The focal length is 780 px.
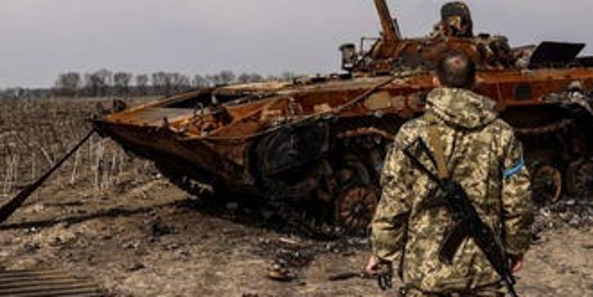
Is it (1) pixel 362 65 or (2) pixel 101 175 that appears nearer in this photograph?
(1) pixel 362 65

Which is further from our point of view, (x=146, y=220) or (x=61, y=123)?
(x=61, y=123)

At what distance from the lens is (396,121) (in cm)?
892

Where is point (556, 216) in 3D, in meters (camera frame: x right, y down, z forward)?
(3.23, 0.85, 9.62)

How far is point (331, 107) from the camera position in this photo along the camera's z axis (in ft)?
27.9

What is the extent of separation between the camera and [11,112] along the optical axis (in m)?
34.7

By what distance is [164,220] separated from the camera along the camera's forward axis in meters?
9.49

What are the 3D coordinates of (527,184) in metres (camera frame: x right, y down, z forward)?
(1.09, 0.17, 3.66)

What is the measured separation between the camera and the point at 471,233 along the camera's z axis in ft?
11.8

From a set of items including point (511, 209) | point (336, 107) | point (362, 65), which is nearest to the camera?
point (511, 209)

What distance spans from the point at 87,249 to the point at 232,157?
1752 millimetres

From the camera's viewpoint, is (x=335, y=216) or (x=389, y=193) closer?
(x=389, y=193)

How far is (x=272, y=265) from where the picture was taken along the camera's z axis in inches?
296

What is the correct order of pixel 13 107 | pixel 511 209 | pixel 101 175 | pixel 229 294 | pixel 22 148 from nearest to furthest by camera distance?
1. pixel 511 209
2. pixel 229 294
3. pixel 101 175
4. pixel 22 148
5. pixel 13 107

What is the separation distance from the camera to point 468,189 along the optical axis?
366 centimetres

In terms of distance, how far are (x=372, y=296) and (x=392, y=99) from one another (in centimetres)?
284

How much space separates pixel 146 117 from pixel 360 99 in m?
2.47

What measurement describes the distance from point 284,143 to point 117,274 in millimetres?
2129

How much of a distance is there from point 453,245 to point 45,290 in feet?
13.3

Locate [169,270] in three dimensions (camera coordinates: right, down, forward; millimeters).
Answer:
(-1160, 1121, 7258)

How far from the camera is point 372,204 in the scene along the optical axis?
876cm

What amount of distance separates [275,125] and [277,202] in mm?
861

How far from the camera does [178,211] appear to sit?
32.9ft
